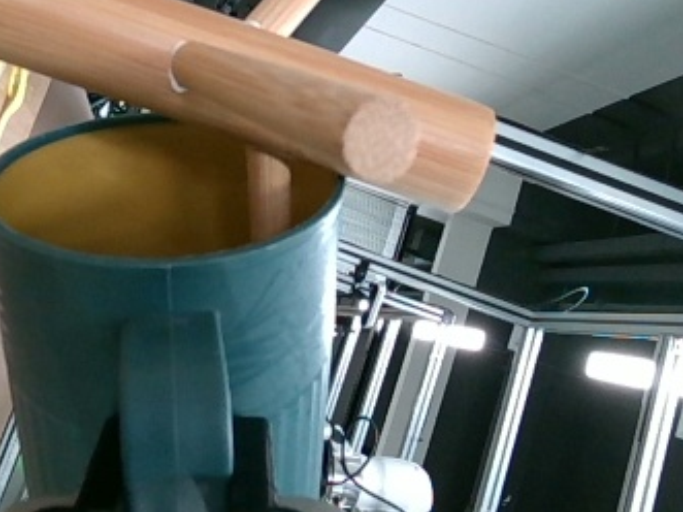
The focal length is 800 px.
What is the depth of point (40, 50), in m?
0.161
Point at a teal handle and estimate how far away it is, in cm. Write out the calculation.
Pixel: (176, 420)
Opposite edges: (126, 482), (229, 476)
Size in pixels = sqrt((229 - 126)^2 + (482 - 476)^2) = 103 px
Physical size: about 1.7 cm
Distance from the camera = focal length * physical size / size in pixels = 800 * 1.7 / 103 = 13.2 cm
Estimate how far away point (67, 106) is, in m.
1.211
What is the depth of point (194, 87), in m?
0.159
